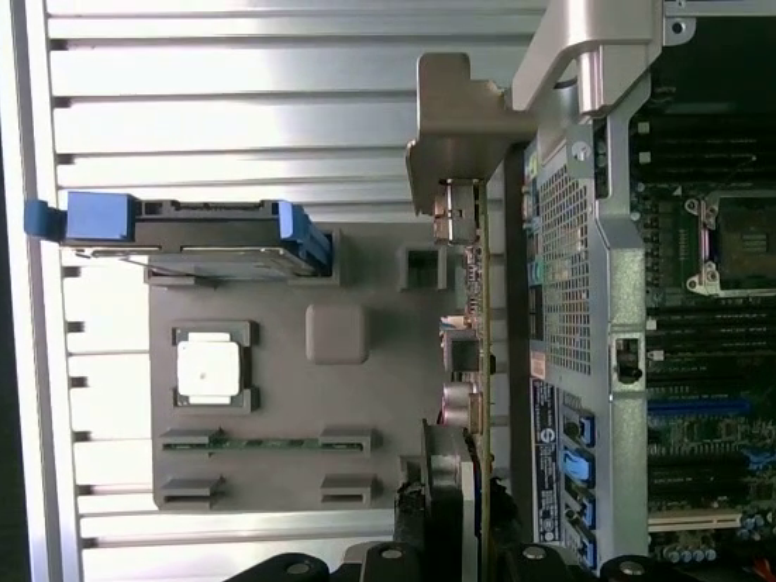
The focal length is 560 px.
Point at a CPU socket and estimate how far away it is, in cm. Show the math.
Pixel: (755, 240)
Edges: (751, 190), (751, 295)
Apparent size = 295 - 190 = 105 px
Real size ≈ 7.4 cm
Depth = focal length × real size / apparent size = 560 × 7.4 / 105 = 39.5 cm
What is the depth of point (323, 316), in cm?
26.1
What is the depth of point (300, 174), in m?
0.401
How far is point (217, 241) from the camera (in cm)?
24.8
